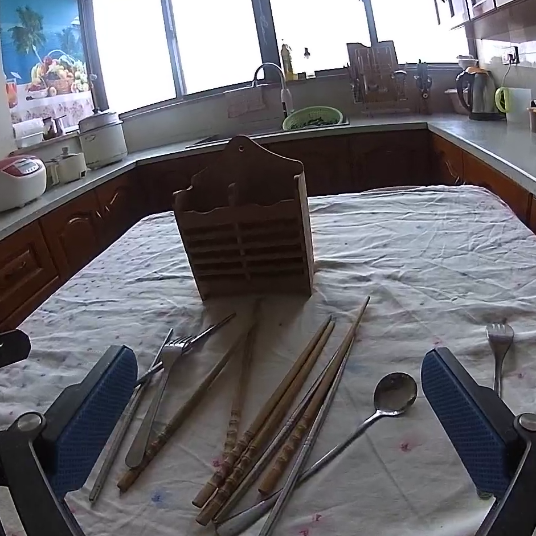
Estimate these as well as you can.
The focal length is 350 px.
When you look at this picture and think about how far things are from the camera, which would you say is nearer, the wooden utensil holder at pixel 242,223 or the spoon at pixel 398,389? spoon
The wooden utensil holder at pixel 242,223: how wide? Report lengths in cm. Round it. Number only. 15
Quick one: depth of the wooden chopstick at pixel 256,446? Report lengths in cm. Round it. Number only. 22
